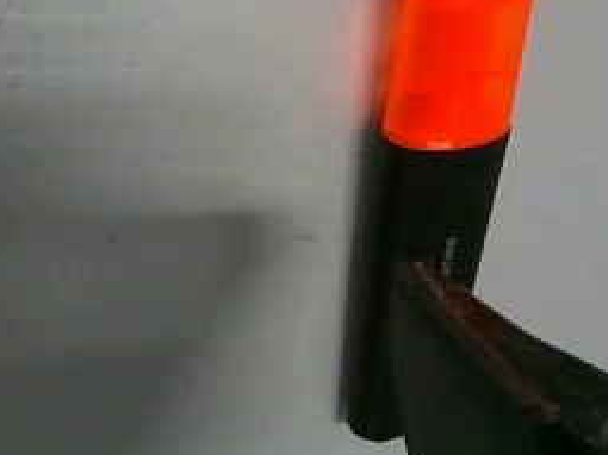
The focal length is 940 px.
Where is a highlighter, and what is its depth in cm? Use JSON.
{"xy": [468, 1], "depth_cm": 15.8}
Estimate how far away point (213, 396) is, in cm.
19.1
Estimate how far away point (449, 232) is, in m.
0.180
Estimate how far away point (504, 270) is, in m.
0.216
